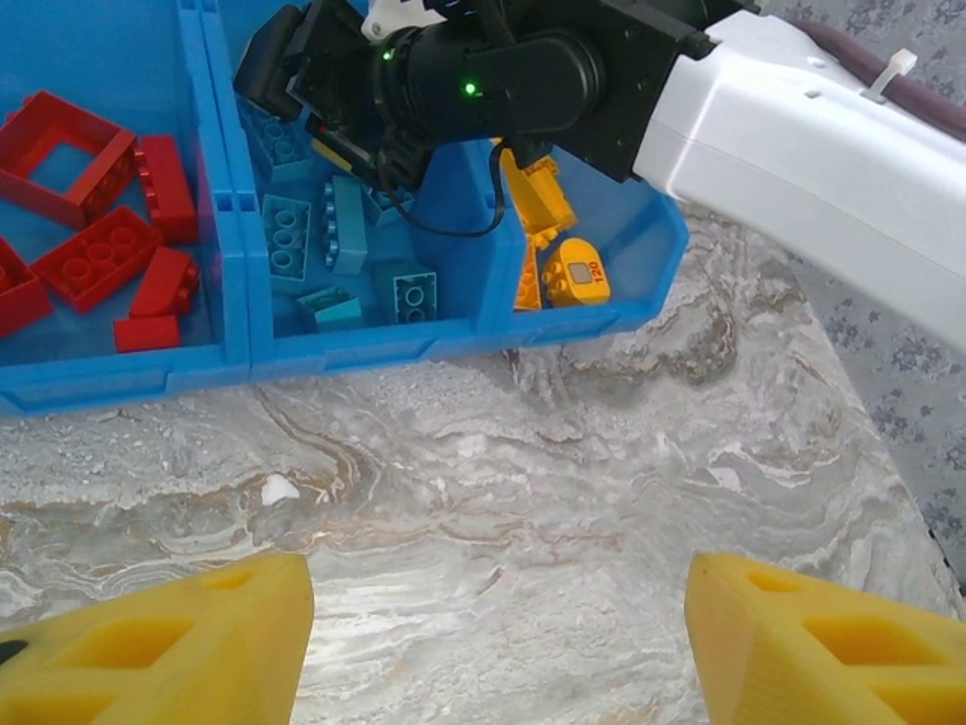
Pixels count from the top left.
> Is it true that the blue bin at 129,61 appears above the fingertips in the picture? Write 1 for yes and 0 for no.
1.
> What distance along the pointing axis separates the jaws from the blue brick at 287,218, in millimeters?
338 mm.
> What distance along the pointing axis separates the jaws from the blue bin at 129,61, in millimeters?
351 mm.
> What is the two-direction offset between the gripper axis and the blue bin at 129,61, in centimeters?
Move 23.7 cm to the left and 8.5 cm up.
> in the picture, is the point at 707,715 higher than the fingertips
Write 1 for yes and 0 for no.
0.
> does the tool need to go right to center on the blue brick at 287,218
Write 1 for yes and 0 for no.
0
